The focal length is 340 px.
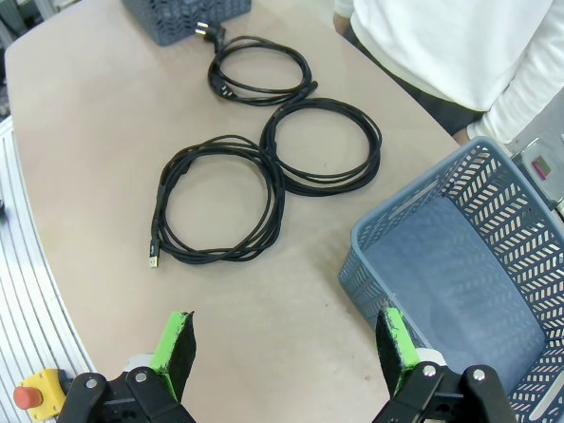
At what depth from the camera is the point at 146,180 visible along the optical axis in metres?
0.441

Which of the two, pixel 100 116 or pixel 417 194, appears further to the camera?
pixel 100 116

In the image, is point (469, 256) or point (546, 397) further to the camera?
point (469, 256)

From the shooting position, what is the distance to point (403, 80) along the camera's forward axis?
0.555 metres

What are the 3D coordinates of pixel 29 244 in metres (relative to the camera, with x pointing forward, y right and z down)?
(0.541, -0.493, 0.061)

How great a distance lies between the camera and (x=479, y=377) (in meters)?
0.080

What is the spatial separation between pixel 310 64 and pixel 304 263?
33.8cm

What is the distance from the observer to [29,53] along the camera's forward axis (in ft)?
1.838

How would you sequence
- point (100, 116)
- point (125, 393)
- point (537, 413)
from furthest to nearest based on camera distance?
1. point (100, 116)
2. point (537, 413)
3. point (125, 393)

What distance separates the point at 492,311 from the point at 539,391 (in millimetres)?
129

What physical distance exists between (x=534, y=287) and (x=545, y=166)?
3.318ft

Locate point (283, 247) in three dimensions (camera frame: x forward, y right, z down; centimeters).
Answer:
(41.0, 0.2, 4.3)

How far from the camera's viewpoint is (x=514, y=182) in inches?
12.92

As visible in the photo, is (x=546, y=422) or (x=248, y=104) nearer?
(x=546, y=422)

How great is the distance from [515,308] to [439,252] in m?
0.142

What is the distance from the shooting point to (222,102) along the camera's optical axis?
49.8 cm

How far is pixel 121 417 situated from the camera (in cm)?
8.1

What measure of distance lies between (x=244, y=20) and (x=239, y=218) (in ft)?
1.339

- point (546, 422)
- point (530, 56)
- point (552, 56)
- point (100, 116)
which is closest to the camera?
point (546, 422)

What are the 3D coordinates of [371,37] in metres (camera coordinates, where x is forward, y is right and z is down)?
(0.545, 0.158, -0.311)

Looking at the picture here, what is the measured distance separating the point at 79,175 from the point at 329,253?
1.214 feet

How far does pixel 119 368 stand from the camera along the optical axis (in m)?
0.342

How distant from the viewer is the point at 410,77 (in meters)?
0.532
